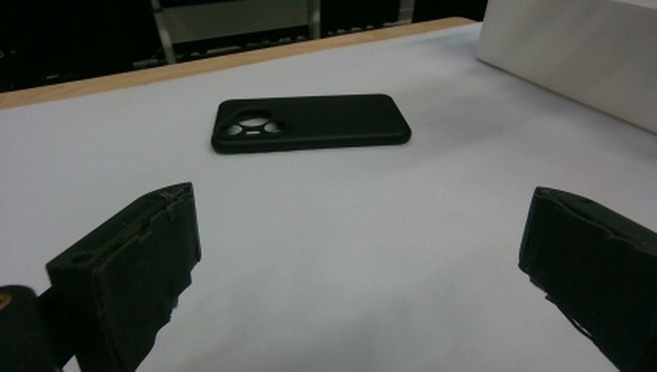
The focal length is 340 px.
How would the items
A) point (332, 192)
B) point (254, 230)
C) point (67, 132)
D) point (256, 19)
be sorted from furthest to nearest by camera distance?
point (256, 19), point (67, 132), point (332, 192), point (254, 230)

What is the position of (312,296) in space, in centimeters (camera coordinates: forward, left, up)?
(17.5, 0.9, -5.7)

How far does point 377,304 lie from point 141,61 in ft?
6.191

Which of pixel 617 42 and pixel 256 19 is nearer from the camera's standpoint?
pixel 617 42

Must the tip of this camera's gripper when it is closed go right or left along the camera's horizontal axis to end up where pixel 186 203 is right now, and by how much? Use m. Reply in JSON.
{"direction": "left", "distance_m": 0.046}

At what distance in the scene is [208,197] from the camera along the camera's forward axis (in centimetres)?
22.9

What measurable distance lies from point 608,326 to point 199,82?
38.4cm

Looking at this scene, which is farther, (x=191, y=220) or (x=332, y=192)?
(x=332, y=192)

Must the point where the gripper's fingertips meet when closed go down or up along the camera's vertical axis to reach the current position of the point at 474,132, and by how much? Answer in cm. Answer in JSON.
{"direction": "up", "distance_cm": 5.6}

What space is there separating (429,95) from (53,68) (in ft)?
6.516

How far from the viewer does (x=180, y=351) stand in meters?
0.153

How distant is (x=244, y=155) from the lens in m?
0.267

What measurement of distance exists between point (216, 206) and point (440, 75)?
30.8 cm

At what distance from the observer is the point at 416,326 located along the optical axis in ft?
0.541

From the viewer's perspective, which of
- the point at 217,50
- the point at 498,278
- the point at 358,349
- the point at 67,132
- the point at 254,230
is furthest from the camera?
the point at 217,50

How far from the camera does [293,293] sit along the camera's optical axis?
0.579 ft

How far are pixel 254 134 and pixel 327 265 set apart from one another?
0.436ft

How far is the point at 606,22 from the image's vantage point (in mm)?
305

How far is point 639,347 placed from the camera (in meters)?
0.062

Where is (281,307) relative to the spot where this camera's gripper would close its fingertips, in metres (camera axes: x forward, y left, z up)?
(0.057, 0.034, -0.054)

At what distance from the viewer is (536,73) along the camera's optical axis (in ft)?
1.233

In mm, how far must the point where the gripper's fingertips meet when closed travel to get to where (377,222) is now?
106

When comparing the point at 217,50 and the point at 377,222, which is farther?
the point at 217,50

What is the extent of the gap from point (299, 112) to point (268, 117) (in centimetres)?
2.8

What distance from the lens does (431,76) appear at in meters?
0.394

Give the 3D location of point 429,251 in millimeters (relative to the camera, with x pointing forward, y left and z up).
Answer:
(200, -60, -39)

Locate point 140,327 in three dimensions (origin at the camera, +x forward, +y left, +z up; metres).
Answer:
(0.069, 0.039, -0.029)
